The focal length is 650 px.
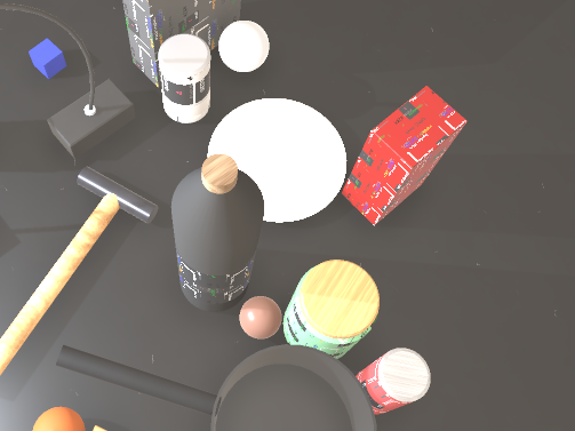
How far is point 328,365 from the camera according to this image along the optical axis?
0.73 meters

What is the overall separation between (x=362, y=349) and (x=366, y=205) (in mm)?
182

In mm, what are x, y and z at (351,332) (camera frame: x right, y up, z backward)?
(64, -118, -668)

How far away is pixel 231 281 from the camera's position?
2.271 ft

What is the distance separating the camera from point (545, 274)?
0.87 m

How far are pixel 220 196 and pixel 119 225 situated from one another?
0.33 meters

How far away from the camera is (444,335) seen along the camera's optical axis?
826 millimetres

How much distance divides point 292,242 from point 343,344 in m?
0.20

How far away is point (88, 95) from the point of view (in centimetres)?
85.1

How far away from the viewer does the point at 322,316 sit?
26.39 inches

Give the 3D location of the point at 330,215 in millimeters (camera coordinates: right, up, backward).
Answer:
(57, 0, -869)

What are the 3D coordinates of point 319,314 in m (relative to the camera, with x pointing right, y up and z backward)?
(0.032, -0.101, -0.670)

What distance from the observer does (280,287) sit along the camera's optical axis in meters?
0.82

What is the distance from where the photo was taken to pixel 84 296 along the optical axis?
788mm

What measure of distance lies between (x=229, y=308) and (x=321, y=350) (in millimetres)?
139

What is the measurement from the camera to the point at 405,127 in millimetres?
731
